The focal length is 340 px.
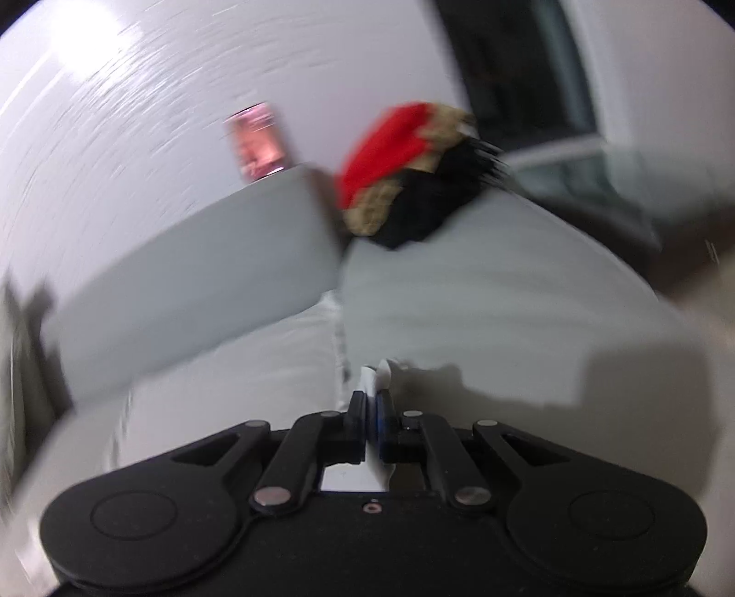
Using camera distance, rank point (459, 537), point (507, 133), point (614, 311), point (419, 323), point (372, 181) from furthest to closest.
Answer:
point (507, 133), point (372, 181), point (419, 323), point (614, 311), point (459, 537)

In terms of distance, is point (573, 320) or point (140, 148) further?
point (140, 148)

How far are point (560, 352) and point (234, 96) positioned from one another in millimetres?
706

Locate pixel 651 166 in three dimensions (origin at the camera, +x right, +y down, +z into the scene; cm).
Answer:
(56.8, -31.1, 48.0)

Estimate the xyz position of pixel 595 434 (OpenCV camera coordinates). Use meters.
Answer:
(0.116, 0.062, 0.145)

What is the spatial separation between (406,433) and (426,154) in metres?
0.40

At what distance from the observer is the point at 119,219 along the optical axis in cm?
61.4

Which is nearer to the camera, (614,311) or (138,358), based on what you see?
(614,311)

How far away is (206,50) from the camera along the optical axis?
0.48 m

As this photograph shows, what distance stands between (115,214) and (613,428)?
0.92 meters

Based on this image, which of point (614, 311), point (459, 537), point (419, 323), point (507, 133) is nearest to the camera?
point (459, 537)

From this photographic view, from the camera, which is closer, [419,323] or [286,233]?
[419,323]

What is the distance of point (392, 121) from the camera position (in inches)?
17.31

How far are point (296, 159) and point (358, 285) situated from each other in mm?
345

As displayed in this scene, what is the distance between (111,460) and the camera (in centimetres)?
36.9

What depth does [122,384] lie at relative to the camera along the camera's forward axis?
589 mm

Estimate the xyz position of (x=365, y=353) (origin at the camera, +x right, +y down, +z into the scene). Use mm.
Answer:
(-10, 38, 352)

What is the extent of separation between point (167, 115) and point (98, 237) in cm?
34.5

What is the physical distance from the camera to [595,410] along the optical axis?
15.5 centimetres

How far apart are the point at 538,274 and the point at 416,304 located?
11.9 centimetres

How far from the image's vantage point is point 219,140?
58.0 cm

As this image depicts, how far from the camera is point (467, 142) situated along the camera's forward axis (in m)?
0.41

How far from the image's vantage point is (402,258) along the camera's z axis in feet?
1.36
